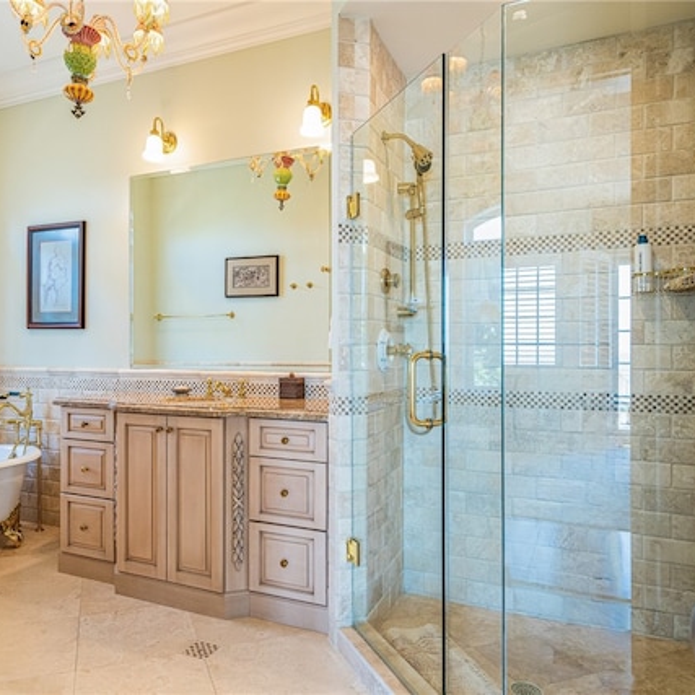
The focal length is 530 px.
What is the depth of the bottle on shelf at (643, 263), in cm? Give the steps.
Opposite edges: (643, 233), (643, 293)
Actual span ≈ 25.8 cm
Span in pixels = 293 - 233 = 60 px
Distance = focal length × actual span / span in pixels = 530 × 25.8 / 60 = 227.9 cm
